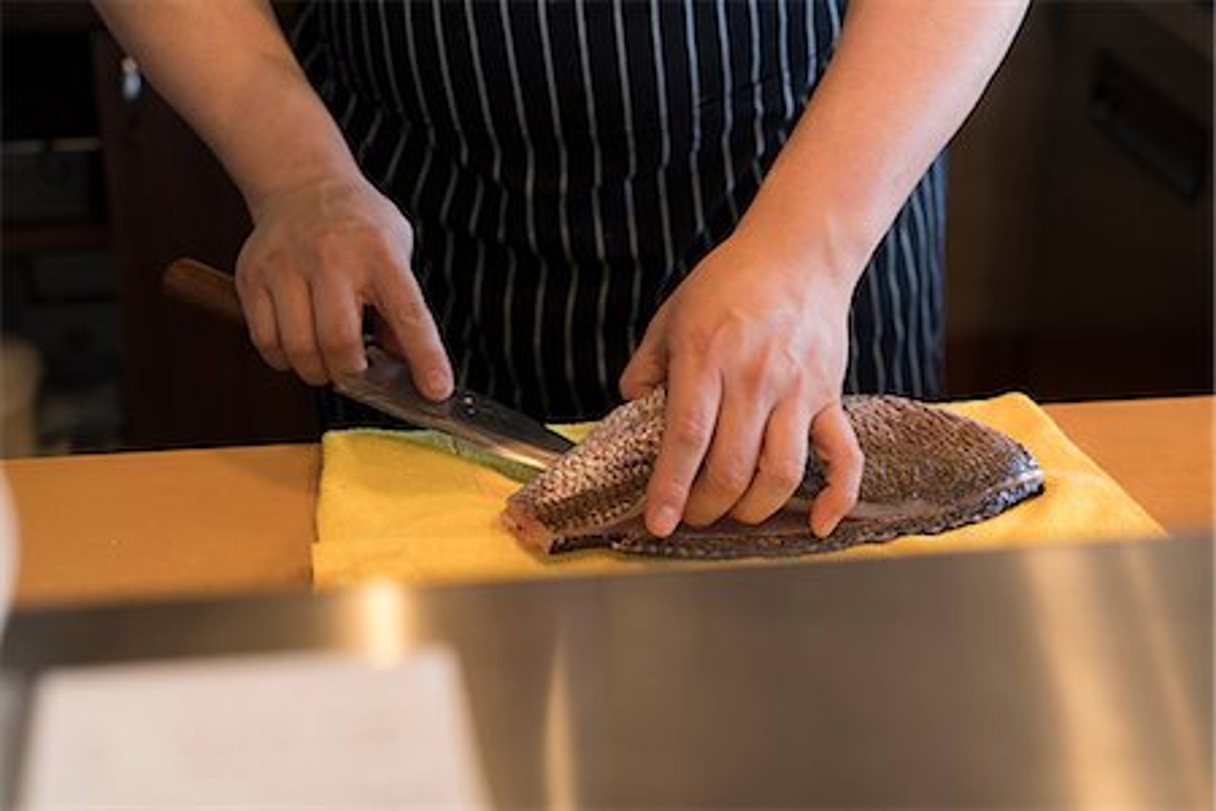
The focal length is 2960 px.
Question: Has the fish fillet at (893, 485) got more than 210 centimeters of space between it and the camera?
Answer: No

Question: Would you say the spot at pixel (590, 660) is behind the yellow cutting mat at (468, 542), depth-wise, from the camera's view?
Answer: No

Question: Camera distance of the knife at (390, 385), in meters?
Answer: It's about 1.706 meters away.

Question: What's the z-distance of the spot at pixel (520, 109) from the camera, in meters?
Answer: Its depth is about 1.970 meters.

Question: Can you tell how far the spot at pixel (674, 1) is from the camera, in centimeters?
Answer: Maybe 195.3 centimeters.

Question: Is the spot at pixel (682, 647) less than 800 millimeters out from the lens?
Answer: No

